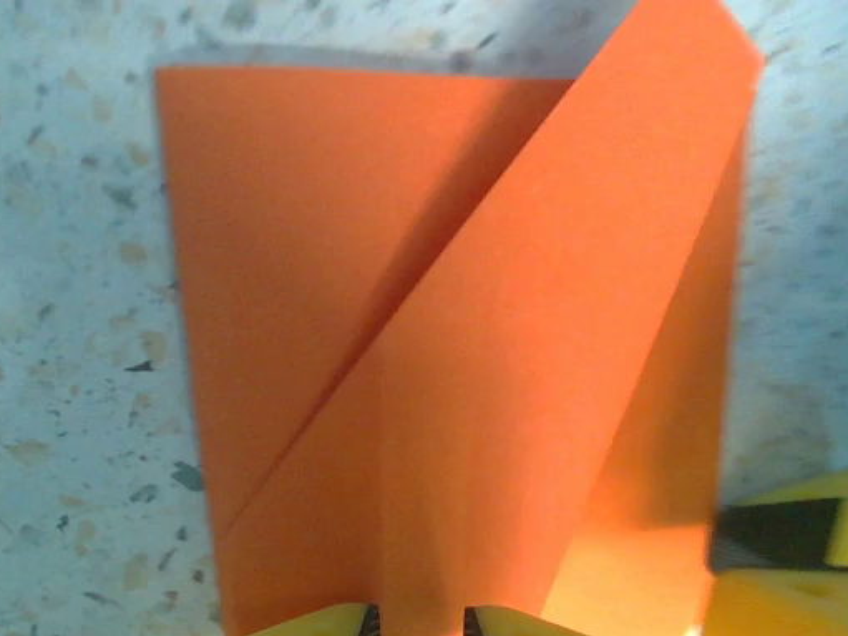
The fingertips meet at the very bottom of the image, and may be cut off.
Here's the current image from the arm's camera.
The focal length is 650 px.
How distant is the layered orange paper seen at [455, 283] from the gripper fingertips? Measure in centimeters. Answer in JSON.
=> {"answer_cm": 5.1}
